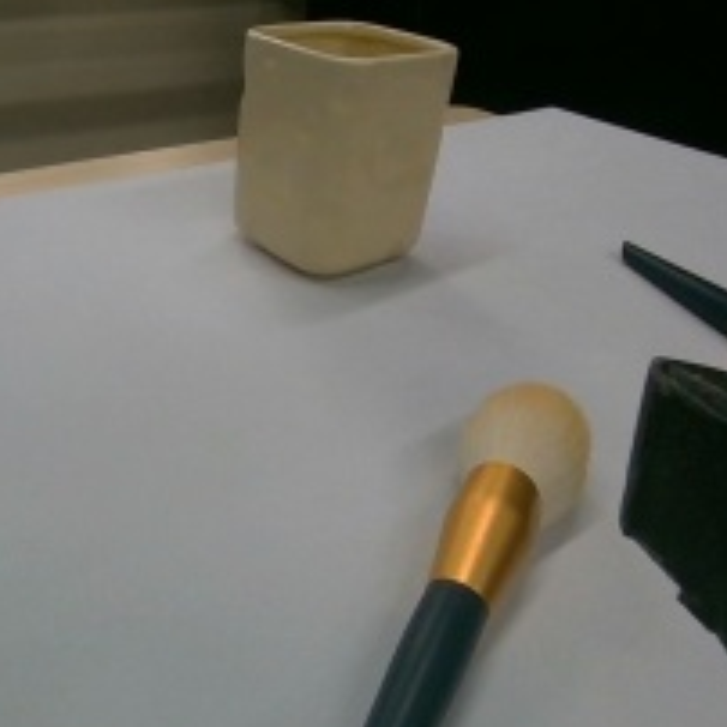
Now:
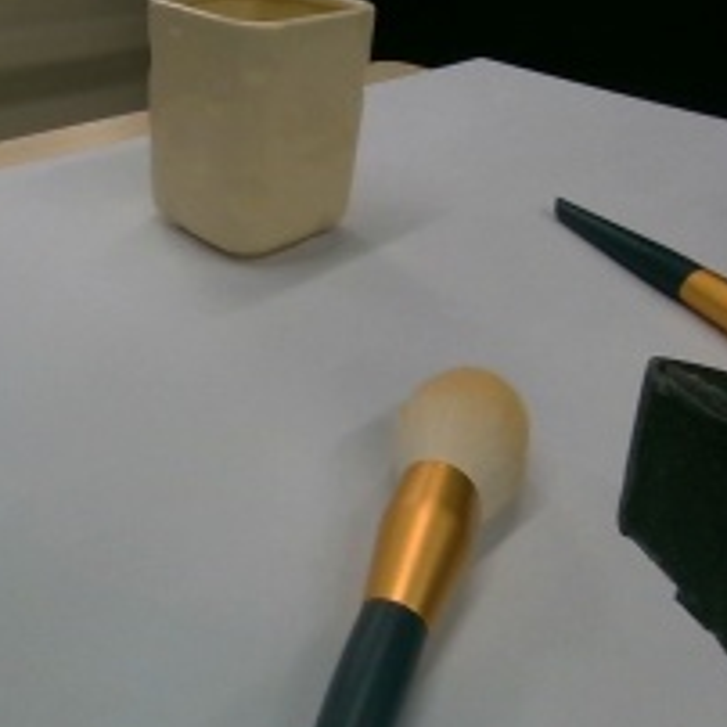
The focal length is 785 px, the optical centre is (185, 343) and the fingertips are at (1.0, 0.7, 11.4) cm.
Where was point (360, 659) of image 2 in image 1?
[421, 639]
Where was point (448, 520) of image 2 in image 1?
[511, 515]
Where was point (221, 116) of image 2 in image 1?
[307, 144]
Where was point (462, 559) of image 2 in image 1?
[523, 554]
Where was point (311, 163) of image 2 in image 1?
[388, 193]
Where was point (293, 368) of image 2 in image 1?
[363, 380]
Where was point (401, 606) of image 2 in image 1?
[465, 588]
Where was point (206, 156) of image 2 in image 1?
[290, 181]
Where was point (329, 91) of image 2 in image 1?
[411, 126]
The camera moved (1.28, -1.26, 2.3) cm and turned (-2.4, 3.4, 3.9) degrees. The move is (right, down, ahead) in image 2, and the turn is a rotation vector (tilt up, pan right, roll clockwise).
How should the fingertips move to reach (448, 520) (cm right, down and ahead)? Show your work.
In image 1: (511, 515)
Lens distortion: small
Corrected for the turn = (511, 515) rotated by (2.4, -3.4, -3.9) degrees = (465, 457)
Disparity in y = 457 - 520 = -63 px
Pixels from centre = 457 - 343 = 114 px
Depth = (focal length × move down - pixels from centre × move ahead) / disparity = (785 × (-1.26) - 114 × 2.3) / (-63) = (-989.1 - 262.2) / (-63) = -1251.3 / (-63) = 19.9 cm
Right of the camera = (x - centre x) × depth / focal length = (448 - 185) × 19.9 / 785 = 6.7 cm
Down from the camera = (y - centre y) × depth / focal length = (520 - 343) × 19.9 / 785 = 4.5 cm
Offset = (right, down, depth) - fingertips = (6.7, 4.5, 19.9) - (1.0, 0.7, 11.4) = (5.7, 3.8, 8.5) cm
Between the fingers? no
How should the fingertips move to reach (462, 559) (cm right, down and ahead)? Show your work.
In image 1: (523, 554)
Lens distortion: small
Corrected for the turn = (523, 554) rotated by (2.4, -3.4, -3.9) degrees = (478, 494)
Disparity in y = 494 - 559 = -65 px
Pixels from centre = 494 - 343 = 151 px
Depth = (focal length × move down - pixels from centre × move ahead) / disparity = (785 × (-1.26) - 151 × 2.3) / (-65) = (-989.1 - 347.3) / (-65) = -1336.4 / (-65) = 20.6 cm
Right of the camera = (x - centre x) × depth / focal length = (462 - 185) × 20.6 / 785 = 7.3 cm
Down from the camera = (y - centre y) × depth / focal length = (559 - 343) × 20.6 / 785 = 5.7 cm
Offset = (right, down, depth) - fingertips = (7.3, 5.7, 20.6) - (1.0, 0.7, 11.4) = (6.3, 5.0, 9.2) cm
Between the fingers? no
